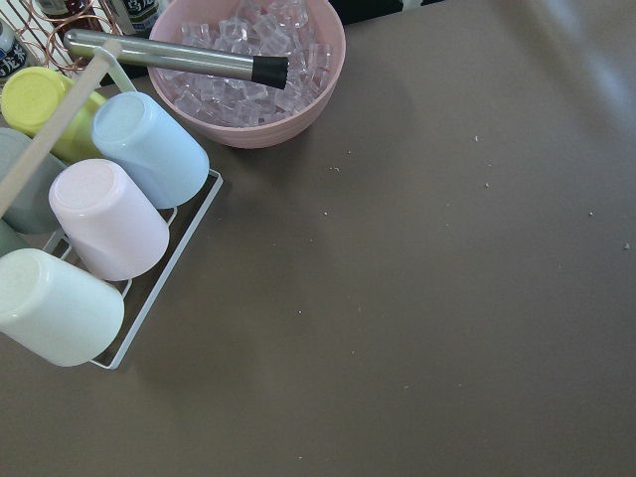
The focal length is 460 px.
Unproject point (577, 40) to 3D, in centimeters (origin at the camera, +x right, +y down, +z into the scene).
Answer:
(32.2, -25.0, 57.2)

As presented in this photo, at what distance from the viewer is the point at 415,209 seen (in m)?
0.501

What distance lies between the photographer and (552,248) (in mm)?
484

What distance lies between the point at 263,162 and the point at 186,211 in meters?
0.101

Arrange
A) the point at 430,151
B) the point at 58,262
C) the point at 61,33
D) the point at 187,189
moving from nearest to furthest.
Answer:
the point at 58,262 → the point at 187,189 → the point at 430,151 → the point at 61,33

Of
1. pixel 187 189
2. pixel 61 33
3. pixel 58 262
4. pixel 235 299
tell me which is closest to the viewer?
pixel 58 262

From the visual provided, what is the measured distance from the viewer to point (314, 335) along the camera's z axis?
45.7 centimetres

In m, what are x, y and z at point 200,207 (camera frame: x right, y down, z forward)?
(-0.128, -0.037, 0.500)

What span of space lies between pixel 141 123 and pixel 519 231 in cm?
38.2

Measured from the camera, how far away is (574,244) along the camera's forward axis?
0.485m

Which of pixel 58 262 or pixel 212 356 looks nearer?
pixel 58 262

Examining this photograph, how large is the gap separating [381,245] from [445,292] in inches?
3.18

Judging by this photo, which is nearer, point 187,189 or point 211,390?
point 187,189

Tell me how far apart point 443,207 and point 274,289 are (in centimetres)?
20.2

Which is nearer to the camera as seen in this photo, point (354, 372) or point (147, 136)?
point (147, 136)

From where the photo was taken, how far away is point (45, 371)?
1.475 ft

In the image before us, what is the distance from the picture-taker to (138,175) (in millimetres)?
374

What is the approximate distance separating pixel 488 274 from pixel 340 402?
0.198 metres

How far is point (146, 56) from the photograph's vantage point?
0.417 metres

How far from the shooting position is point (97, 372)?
0.448 m

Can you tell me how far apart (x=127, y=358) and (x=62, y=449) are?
0.097m

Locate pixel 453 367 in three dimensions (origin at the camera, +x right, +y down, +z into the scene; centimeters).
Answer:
(13.0, 12.1, 44.6)

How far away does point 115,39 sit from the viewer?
373 mm
